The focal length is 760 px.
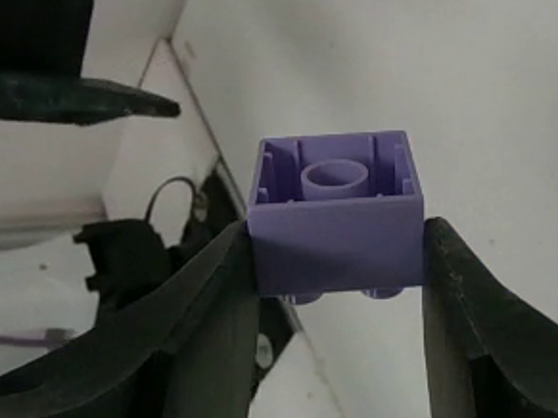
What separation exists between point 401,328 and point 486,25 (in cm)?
21.8

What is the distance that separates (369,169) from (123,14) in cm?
72.3

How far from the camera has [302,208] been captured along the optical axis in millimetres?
139

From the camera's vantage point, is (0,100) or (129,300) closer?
(0,100)

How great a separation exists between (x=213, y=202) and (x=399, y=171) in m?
0.612

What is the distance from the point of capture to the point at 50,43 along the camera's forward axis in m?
0.336

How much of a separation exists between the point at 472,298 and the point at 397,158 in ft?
0.206

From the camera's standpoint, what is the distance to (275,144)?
163 mm

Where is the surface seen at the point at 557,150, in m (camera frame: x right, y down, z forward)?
(0.155, -0.032, 0.409)

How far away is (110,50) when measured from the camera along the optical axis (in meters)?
0.864

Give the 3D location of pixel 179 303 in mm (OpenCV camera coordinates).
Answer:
(-13, 12, 104)

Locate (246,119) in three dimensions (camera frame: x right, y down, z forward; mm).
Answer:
(-29, -83, 707)

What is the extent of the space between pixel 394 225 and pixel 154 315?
0.180 feet

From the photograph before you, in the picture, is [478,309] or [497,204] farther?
[497,204]

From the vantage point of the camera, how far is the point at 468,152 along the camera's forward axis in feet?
1.531

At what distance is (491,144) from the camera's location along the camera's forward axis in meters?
0.450

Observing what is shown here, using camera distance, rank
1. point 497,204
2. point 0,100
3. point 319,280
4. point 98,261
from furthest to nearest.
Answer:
point 98,261, point 497,204, point 0,100, point 319,280

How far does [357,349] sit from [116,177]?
516mm

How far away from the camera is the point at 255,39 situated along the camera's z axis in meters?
0.685

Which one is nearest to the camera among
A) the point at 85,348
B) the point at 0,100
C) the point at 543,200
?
the point at 85,348

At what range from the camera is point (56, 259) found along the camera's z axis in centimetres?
62.6

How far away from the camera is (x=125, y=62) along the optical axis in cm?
88.8
